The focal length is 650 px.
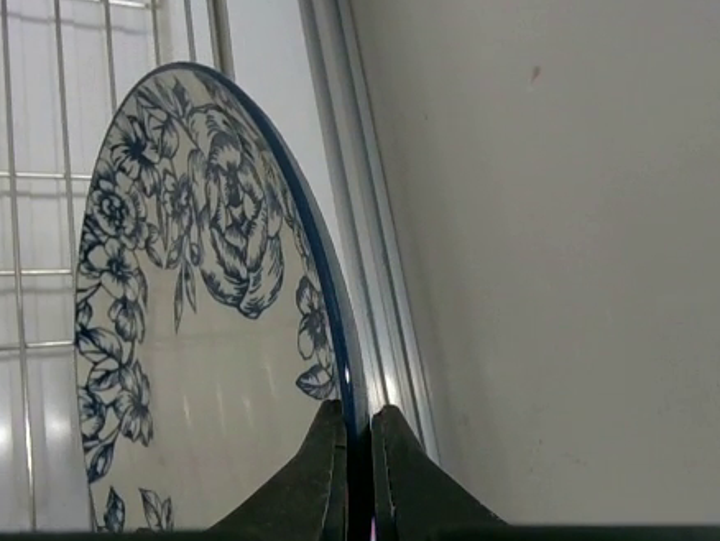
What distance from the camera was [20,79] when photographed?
372mm

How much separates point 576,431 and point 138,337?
24.6 centimetres

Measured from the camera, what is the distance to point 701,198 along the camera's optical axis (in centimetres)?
28.2

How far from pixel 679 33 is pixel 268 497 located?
0.285 meters

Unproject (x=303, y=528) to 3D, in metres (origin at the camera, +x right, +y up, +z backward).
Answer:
(-0.007, -0.031, -0.077)

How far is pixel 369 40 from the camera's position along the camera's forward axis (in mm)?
530

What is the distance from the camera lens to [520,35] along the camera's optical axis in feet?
1.237

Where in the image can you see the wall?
[625, 216]

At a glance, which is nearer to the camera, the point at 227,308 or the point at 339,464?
the point at 339,464

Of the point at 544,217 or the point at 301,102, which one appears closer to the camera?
the point at 544,217

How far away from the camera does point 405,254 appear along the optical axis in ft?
1.654

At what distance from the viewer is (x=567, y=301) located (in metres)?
0.355

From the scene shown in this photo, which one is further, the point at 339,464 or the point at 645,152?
the point at 645,152

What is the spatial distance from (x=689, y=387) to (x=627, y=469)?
0.062 meters

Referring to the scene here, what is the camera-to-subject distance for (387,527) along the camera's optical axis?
7.9 cm

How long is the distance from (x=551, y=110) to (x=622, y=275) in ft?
0.329

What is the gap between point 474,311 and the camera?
0.434 metres

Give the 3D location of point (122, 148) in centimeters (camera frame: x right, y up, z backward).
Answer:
(-8.0, 4.0, -22.2)
